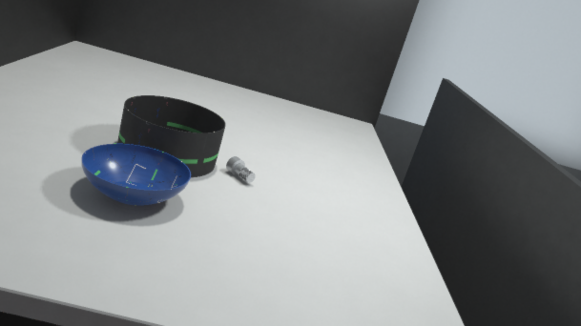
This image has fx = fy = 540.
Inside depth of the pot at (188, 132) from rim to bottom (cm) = 7.9 cm
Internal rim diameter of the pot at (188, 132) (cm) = 17.7 cm
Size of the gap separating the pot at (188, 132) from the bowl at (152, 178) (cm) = 1.3 cm
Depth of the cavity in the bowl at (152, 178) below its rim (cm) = 4.6 cm
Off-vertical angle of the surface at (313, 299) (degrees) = 90°
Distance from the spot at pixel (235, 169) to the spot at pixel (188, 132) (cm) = 14.9 cm
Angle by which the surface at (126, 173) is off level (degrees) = 35°
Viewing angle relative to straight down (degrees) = 70°
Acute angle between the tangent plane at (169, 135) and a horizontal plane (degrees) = 90°
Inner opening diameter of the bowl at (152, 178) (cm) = 15.4 cm
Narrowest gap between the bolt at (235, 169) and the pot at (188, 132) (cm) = 1.9 cm
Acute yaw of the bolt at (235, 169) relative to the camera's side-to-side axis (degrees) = 50°
